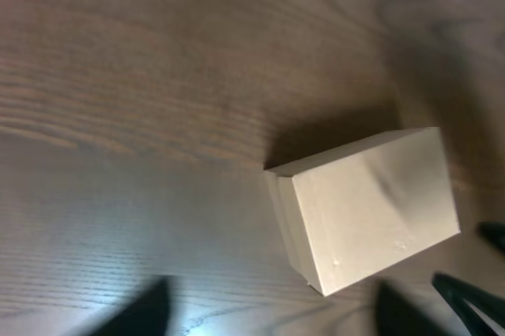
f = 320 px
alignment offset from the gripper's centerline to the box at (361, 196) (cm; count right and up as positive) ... [10, -10]
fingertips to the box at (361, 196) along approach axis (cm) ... 23
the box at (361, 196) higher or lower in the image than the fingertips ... higher
